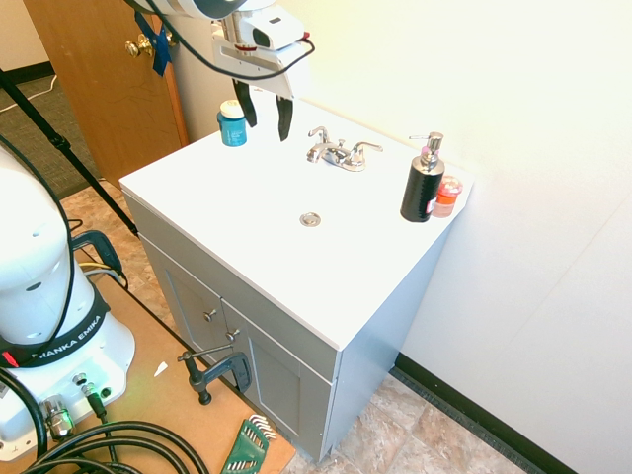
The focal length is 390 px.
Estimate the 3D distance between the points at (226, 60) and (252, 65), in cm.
6.9
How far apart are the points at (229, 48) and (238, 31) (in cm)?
8.4
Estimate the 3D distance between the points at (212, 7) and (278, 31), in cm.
9.9
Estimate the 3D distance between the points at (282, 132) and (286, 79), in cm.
11.2
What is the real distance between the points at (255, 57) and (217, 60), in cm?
10.6
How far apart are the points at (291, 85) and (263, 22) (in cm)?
9.3
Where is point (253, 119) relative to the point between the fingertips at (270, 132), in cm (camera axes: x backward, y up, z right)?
-0.8, 2.7, -3.3
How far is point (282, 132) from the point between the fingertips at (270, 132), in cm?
5.4
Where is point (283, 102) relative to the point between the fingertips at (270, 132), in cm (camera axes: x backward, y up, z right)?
8.8, 2.7, 3.3
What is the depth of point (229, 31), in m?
0.59
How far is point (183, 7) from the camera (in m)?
0.50
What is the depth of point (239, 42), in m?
0.61
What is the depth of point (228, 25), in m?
0.58
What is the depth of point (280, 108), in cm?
65.9
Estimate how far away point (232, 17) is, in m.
0.57
